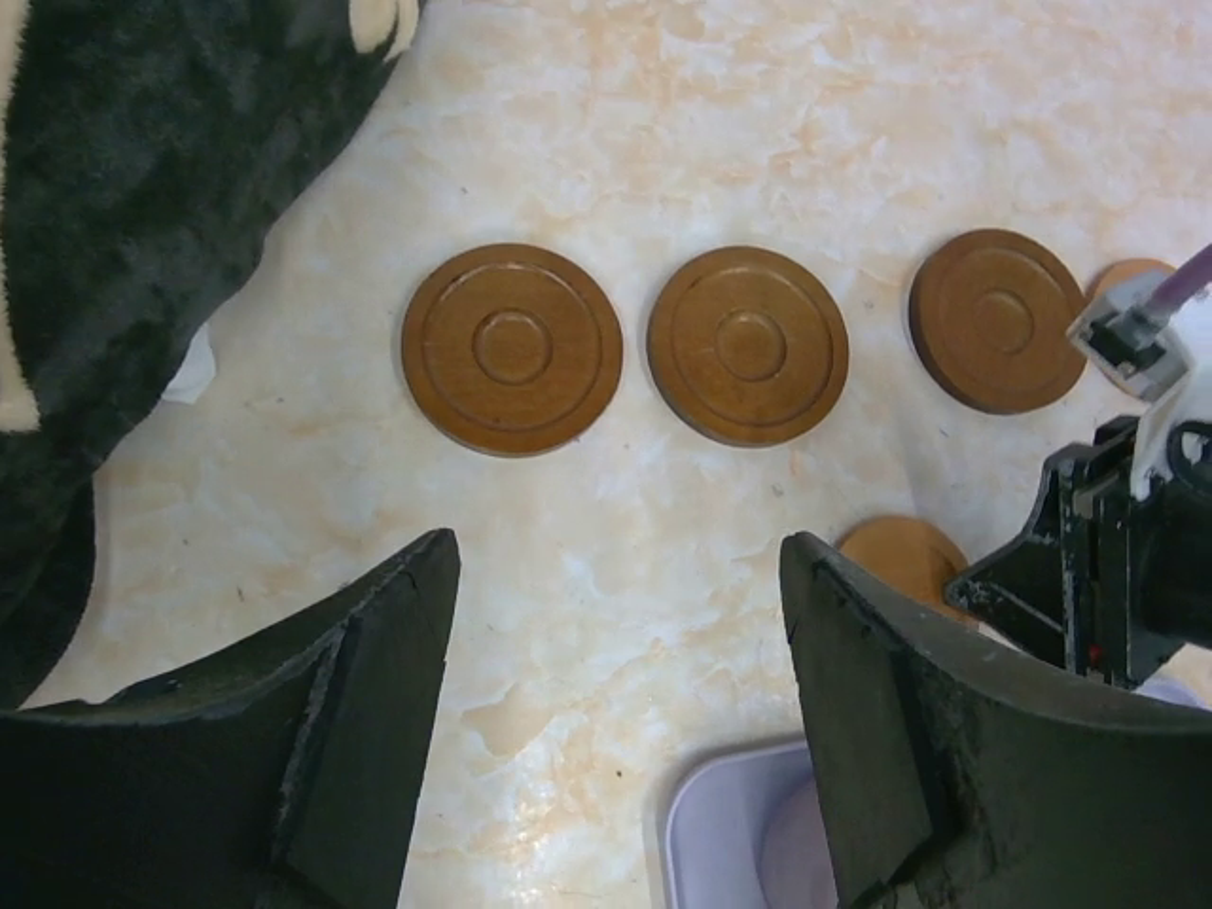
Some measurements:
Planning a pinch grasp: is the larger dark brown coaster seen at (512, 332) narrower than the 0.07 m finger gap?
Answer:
Nope
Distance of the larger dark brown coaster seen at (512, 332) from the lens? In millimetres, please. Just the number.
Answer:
373
